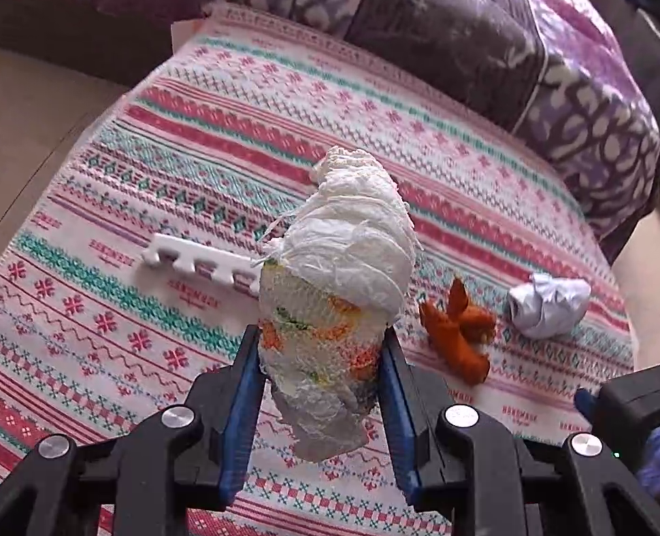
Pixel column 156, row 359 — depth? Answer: 26.1 cm
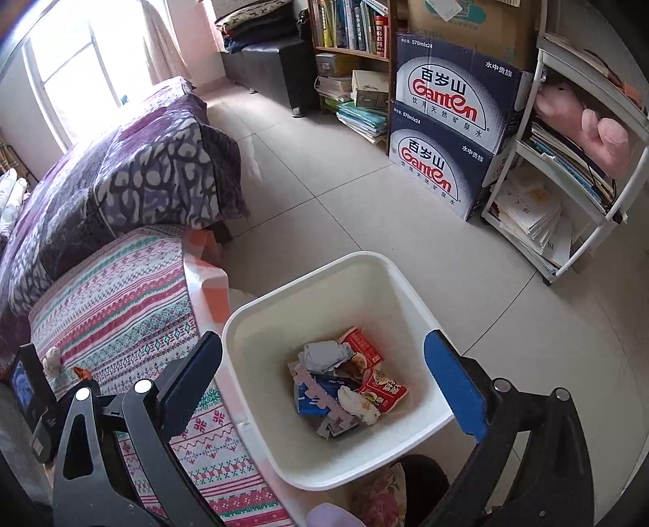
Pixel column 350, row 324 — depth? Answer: 43.7 cm
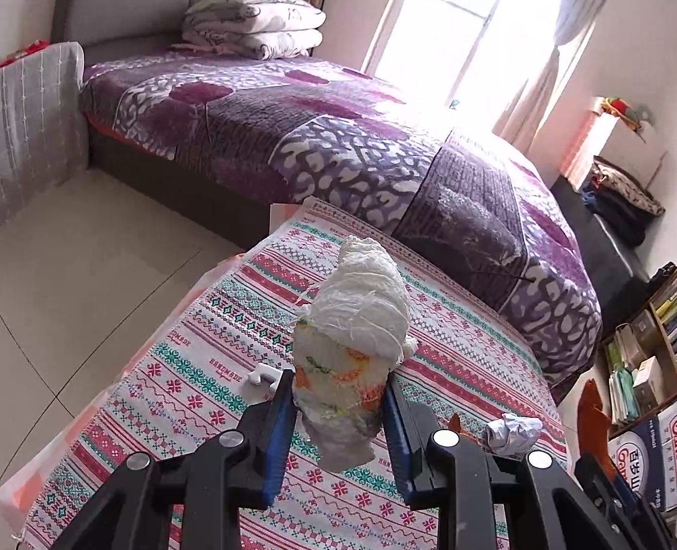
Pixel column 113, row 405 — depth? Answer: 23.6 cm
